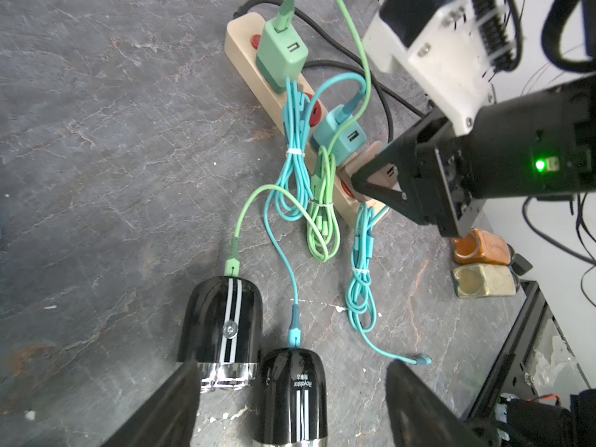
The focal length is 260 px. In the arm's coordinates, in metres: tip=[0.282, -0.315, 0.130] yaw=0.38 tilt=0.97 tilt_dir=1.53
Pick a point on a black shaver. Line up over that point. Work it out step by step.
Black shaver: pixel (221, 327)
Spot straight below the gripper: (222, 352)
Gap right in the image ≈ -0.002 m
Gap up in the image ≈ 0.015 m
Image right, in the arm's axes = (cos(yaw), sin(yaw)) = (cos(0.38), sin(0.38)) = (0.929, 0.371)
Image up, in the arm's axes = (-sin(yaw), cos(yaw)) = (-0.371, 0.929)
Move = gap right * image right + gap up * image up = -0.002 * (0.929, 0.371) + 0.015 * (-0.371, 0.929) = (-0.007, 0.013) m
Goal = tip + move = (0.282, -0.315) + (-0.007, 0.013) = (0.275, -0.302) m
Length of the move = sqrt((-0.007)^2 + 0.013^2) = 0.015 m
Lined up already (within 0.02 m)? 0.015 < 0.02, so yes
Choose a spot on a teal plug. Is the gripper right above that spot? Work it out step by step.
Teal plug: pixel (352, 138)
Spot straight below the gripper: (222, 352)
Gap right in the image ≈ 0.088 m
Gap up in the image ≈ 0.164 m
Image right, in the arm's axes = (cos(yaw), sin(yaw)) = (cos(0.38), sin(0.38)) = (0.929, 0.371)
Image up, in the arm's axes = (-sin(yaw), cos(yaw)) = (-0.371, 0.929)
Move = gap right * image right + gap up * image up = 0.088 * (0.929, 0.371) + 0.164 * (-0.371, 0.929) = (0.021, 0.185) m
Goal = tip + move = (0.282, -0.315) + (0.021, 0.185) = (0.303, -0.130) m
Length of the move = sqrt(0.021^2 + 0.185^2) = 0.186 m
Lined up (within 0.02 m)? 0.186 >= 0.02, so no
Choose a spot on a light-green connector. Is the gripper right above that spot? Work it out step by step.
Light-green connector: pixel (283, 50)
Spot straight below the gripper: (222, 352)
Gap right in the image ≈ 0.015 m
Gap up in the image ≈ 0.218 m
Image right, in the arm's axes = (cos(yaw), sin(yaw)) = (cos(0.38), sin(0.38)) = (0.929, 0.371)
Image up, in the arm's axes = (-sin(yaw), cos(yaw)) = (-0.371, 0.929)
Move = gap right * image right + gap up * image up = 0.015 * (0.929, 0.371) + 0.218 * (-0.371, 0.929) = (-0.067, 0.208) m
Goal = tip + move = (0.282, -0.315) + (-0.067, 0.208) = (0.215, -0.107) m
Length of the move = sqrt((-0.067)^2 + 0.208^2) = 0.219 m
Lined up (within 0.02 m)? 0.219 >= 0.02, so no
